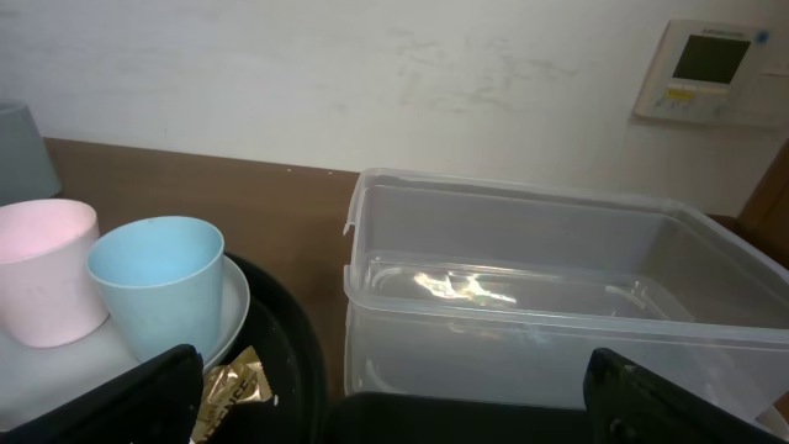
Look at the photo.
<question>Where's the pink cup near (53, 310) relative to the claw, left or right?</question>
<answer>left</answer>
<question>Find which of the blue cup near (154, 259) and the round black serving tray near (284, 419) is closer to the robot's fingertips.</question>
<answer>the round black serving tray</answer>
<question>how far do I still have to push forward to be even with the pink cup near (53, 310)
A rough figure will do.</question>
<answer>about 14 centimeters</answer>
